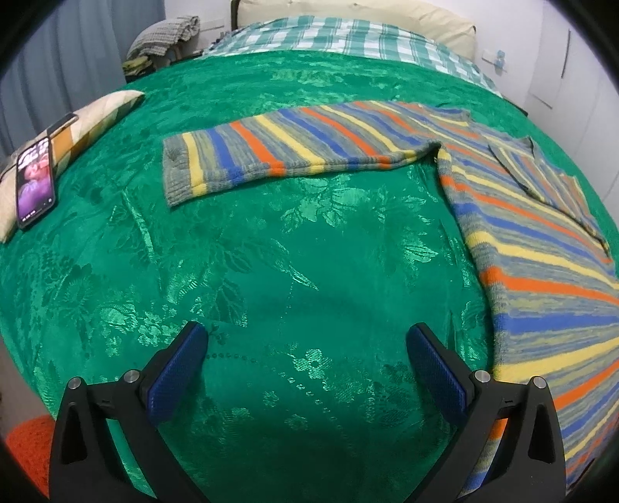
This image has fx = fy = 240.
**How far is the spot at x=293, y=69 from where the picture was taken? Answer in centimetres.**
It's 38.5 centimetres away.

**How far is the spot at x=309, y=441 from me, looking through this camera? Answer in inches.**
It's 2.8 inches away.

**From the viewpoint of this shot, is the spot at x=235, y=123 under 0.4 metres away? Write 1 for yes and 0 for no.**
1

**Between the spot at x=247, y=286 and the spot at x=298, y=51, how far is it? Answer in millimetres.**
Straight line: 937 millimetres.

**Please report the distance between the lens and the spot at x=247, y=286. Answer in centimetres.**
Around 11.1 centimetres.

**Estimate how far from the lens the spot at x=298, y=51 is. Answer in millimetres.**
Approximately 644 millimetres.

